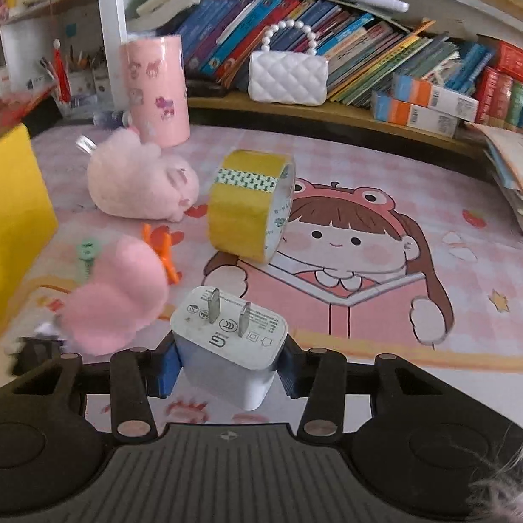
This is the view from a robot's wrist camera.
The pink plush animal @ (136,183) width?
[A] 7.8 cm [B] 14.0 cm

[A] 7.8 cm

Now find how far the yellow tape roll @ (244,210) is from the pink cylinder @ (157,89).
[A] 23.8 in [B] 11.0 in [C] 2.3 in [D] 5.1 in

[B] 11.0 in

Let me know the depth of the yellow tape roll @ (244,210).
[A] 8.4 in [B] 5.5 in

[A] 8.4 in

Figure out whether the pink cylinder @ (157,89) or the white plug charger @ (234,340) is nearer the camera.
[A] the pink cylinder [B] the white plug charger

[B] the white plug charger

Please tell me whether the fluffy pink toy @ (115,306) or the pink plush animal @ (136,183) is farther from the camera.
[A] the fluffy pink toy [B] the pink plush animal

[B] the pink plush animal

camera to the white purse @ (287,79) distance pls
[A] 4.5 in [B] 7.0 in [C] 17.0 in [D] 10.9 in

[C] 17.0 in

